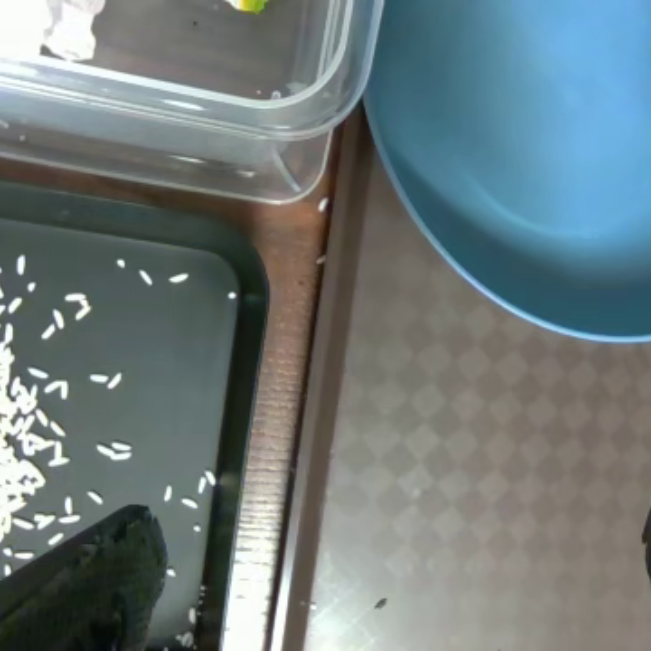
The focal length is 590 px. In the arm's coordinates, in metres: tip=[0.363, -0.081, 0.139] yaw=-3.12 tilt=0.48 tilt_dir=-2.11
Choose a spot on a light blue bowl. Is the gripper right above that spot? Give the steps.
Light blue bowl: pixel (586, 120)
Spot straight below the gripper: (299, 390)
Gap right in the image ≈ 0.124 m
Gap up in the image ≈ 0.117 m
Image right, in the arm's axes = (cos(yaw), sin(yaw)) = (cos(-3.12), sin(-3.12)) = (-1.000, -0.022)
Image up, in the arm's axes = (-sin(yaw), cos(yaw)) = (0.022, -1.000)
Move = gap right * image right + gap up * image up = 0.124 * (-1.000, -0.022) + 0.117 * (0.022, -1.000) = (-0.121, -0.120) m
New position = tip + move = (0.363, -0.081) + (-0.121, -0.120) = (0.242, -0.201) m
Distance to move = sqrt((-0.121)^2 + (-0.120)^2) = 0.170 m
Lined up (within 0.02 m)? 0.170 >= 0.02, so no
